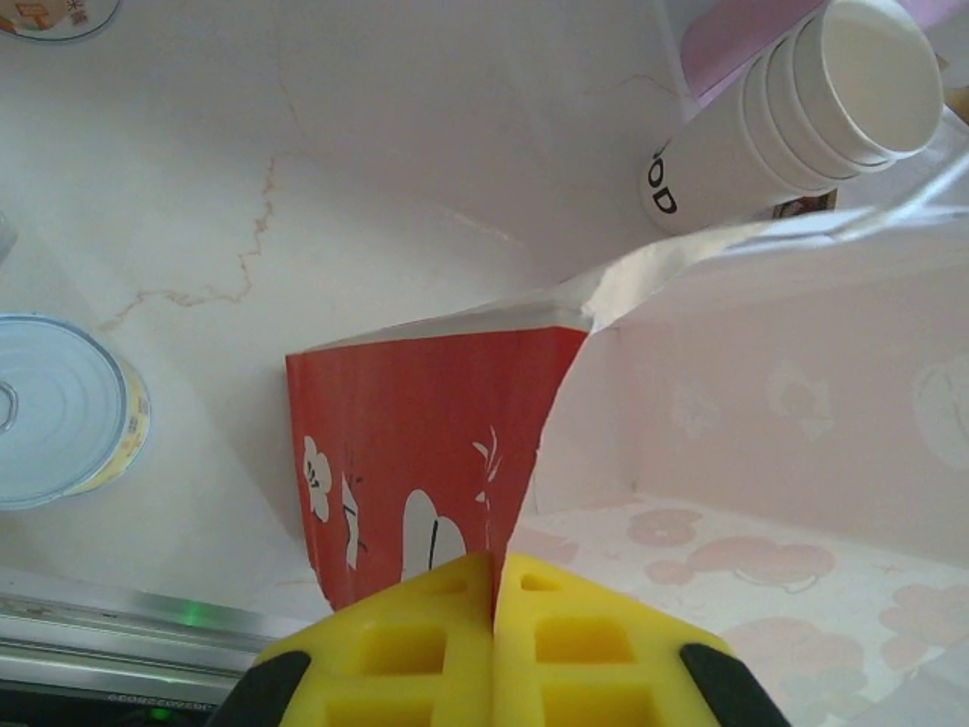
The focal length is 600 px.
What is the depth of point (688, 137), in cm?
36.8
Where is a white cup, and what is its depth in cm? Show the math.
Pixel: (782, 159)
Edge pixels: (746, 76), (816, 195)
Size in the image = sqrt((816 - 746)^2 + (195 - 76)^2) = 138 px
True size ≈ 7.5 cm
Distance from the camera = focal length * true size / size in the image = 600 * 7.5 / 138 = 32.6 cm
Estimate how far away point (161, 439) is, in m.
0.292
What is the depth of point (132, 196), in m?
0.301
